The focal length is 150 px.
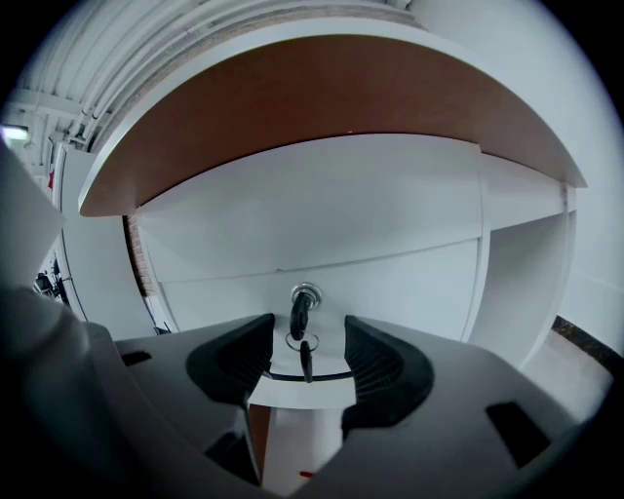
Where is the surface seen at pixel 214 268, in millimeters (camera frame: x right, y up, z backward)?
(-70, -17, -96)

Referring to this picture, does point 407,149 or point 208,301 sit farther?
point 208,301

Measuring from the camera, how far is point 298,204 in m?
0.08

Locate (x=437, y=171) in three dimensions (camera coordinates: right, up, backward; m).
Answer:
(0.086, 0.050, -0.074)

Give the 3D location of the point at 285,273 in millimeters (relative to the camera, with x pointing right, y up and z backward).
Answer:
(-15, -18, -93)

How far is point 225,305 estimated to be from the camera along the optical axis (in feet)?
0.33

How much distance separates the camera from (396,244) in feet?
0.28

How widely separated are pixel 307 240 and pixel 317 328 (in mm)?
66

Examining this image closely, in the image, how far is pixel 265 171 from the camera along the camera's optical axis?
0.268 feet

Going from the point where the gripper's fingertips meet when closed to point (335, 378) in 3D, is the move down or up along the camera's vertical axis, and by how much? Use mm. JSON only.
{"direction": "down", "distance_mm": 74}

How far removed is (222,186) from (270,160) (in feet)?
0.12

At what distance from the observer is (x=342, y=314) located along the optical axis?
96mm

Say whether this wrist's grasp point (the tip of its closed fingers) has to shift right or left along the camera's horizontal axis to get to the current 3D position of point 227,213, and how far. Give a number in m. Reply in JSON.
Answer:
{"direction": "left", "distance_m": 0.047}

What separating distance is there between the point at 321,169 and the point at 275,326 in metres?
0.11

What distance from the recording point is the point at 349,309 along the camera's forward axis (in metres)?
0.09

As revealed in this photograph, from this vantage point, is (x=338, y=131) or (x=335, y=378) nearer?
(x=338, y=131)

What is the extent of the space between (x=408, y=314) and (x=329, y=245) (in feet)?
0.27

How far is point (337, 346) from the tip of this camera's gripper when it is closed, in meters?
0.04

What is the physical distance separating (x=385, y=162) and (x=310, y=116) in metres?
0.05

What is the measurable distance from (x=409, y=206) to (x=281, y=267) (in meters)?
0.09

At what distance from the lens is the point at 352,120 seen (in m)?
0.06

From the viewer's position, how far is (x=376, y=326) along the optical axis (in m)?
0.07

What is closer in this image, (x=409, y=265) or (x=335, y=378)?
(x=409, y=265)

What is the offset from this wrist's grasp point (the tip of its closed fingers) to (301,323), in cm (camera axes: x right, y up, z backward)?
(0.3, 1.3, 3.5)

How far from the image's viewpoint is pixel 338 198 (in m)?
0.08
